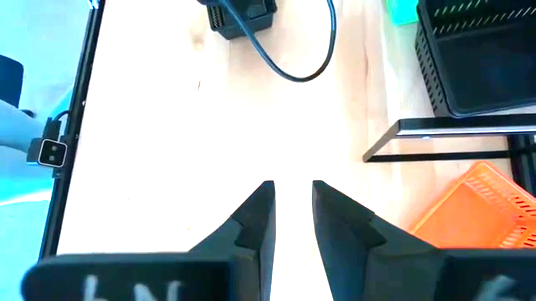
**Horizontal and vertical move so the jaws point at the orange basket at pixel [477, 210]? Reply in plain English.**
Jog 28.6 cm right and 15.8 cm down.

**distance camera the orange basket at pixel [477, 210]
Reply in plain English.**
It's about 37.5 cm away.

